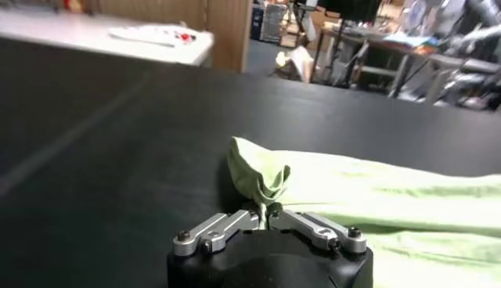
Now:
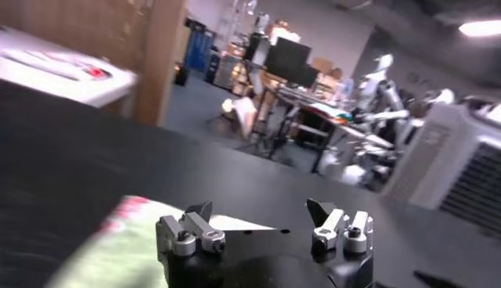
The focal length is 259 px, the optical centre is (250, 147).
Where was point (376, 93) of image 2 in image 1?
[465, 9]
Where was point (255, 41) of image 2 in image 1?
out of view
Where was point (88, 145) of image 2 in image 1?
[226, 99]
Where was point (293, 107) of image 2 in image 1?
[362, 45]
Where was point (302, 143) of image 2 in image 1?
[367, 86]
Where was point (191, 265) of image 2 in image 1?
on the gripper
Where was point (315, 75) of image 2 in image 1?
[378, 5]
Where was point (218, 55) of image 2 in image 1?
[259, 7]
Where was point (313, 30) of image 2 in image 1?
out of view
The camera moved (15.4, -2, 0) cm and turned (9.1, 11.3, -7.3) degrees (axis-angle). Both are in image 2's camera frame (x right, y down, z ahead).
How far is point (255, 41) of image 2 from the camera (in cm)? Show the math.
In image 1: out of view, so can't triangulate
Depth by eye: about 292.2 cm
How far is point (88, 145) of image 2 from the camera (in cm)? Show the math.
In image 1: (226, 99)
Lens distortion: small
Corrected for the turn = (226, 99) rotated by (-9.1, -11.3, 7.3) degrees = (178, 134)
Parallax in x = 178 - 88 = 90 px
Pixels from centre = 178 - 250 = -72 px
Depth = (focal length * move right - pixels from centre * move ahead) / parallax = (259 * 15.4 - (-72) * 0) / 90 = (3988.6 - 0) / 90 = 3988.6 / 90 = 44.3 cm
